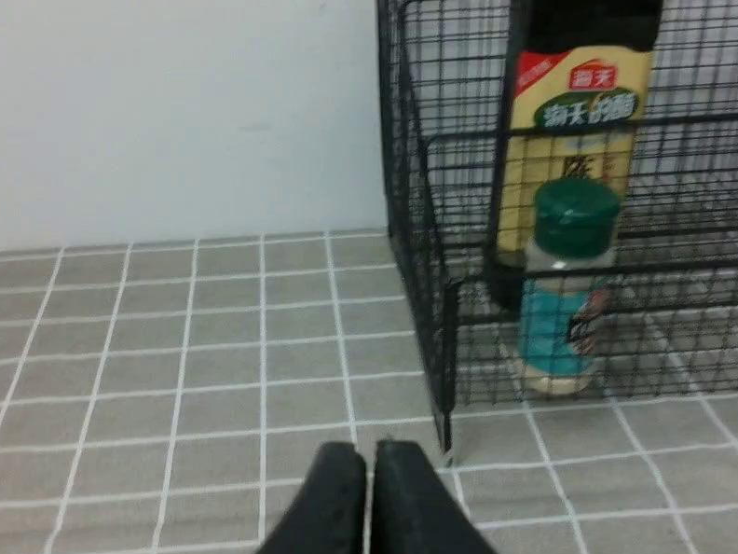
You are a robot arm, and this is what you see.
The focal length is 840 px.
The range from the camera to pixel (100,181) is 0.59 meters.
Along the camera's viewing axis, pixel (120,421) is 0.45 meters out.
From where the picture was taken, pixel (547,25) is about 0.38 meters away.
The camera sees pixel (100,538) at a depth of 0.38 meters.
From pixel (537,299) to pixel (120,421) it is 0.23 meters.
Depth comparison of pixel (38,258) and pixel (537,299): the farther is pixel (38,258).
